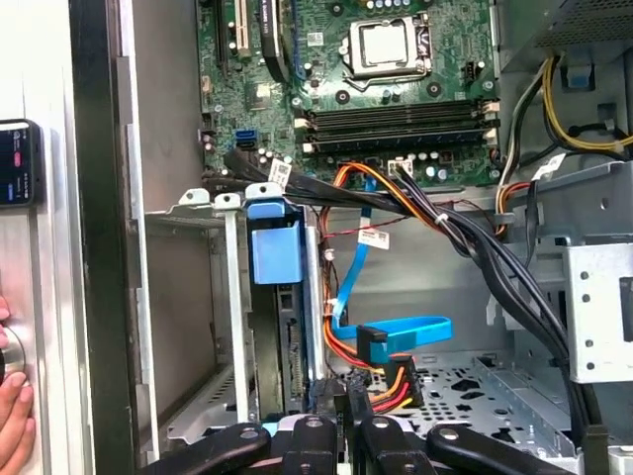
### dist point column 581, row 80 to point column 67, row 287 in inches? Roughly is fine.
19

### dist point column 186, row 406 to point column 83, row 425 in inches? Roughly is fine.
8

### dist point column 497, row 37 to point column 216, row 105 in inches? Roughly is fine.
9

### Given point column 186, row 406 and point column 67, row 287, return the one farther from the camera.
point column 67, row 287

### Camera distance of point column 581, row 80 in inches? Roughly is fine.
13

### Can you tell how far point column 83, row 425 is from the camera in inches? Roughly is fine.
14

